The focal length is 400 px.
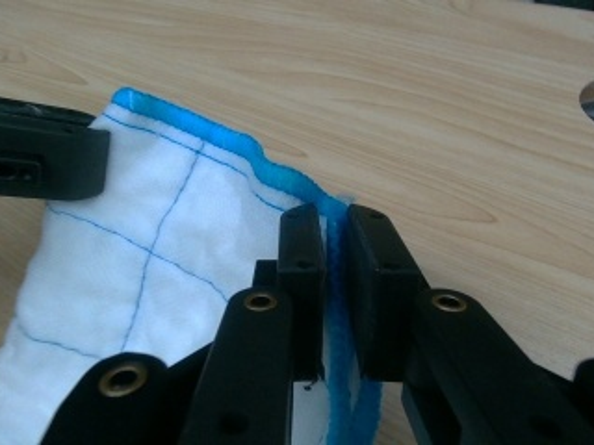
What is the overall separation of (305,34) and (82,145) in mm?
224

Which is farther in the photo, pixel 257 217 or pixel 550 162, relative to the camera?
pixel 550 162

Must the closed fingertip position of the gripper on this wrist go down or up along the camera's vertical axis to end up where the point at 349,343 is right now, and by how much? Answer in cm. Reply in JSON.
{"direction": "down", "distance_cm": 1.9}

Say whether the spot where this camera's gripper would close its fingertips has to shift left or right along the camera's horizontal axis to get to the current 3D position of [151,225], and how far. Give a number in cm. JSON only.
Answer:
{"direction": "left", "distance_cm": 4.7}

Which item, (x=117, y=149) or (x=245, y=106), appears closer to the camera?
(x=117, y=149)

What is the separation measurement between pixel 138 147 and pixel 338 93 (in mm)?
161

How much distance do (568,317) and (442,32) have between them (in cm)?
20.0

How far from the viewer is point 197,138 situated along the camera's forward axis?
0.362 feet

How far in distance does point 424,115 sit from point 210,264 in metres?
0.169

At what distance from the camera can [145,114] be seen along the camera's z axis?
0.112 meters

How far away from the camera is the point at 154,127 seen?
0.370ft

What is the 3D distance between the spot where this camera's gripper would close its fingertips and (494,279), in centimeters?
9.5

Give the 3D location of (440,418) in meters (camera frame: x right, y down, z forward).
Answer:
(0.023, 0.031, 0.063)

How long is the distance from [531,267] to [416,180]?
0.211 feet

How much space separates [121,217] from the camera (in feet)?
0.361

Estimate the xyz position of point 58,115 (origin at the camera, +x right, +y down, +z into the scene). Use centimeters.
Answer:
(-6.7, -3.0, 11.1)

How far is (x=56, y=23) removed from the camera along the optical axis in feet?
1.107

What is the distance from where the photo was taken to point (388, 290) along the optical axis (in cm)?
7.3

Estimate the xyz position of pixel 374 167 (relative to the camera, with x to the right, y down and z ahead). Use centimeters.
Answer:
(4.0, -2.8, 20.9)

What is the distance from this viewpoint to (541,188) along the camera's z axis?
0.629 feet

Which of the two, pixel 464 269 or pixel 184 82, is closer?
pixel 464 269

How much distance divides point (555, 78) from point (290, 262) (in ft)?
0.772

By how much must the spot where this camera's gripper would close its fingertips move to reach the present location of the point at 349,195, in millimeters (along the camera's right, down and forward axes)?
(19, -20, 88)

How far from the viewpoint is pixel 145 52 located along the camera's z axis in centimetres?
29.5

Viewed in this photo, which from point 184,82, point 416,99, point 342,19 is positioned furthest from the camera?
point 342,19

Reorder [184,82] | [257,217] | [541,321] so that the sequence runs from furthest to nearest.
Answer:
[184,82], [541,321], [257,217]

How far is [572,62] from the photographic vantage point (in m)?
0.239
